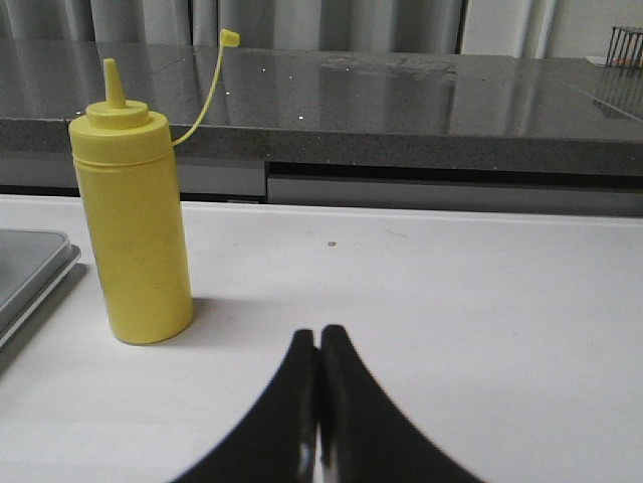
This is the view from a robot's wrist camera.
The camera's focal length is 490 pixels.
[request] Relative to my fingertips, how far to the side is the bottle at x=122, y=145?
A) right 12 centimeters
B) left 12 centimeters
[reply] B
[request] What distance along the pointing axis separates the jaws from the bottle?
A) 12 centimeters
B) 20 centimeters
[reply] B
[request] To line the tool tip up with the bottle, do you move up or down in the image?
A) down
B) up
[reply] B
